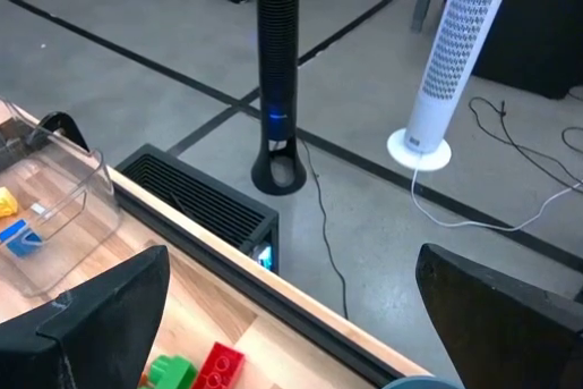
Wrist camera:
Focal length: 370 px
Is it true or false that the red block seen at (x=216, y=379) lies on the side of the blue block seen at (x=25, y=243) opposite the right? false
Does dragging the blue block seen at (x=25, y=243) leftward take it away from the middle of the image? yes
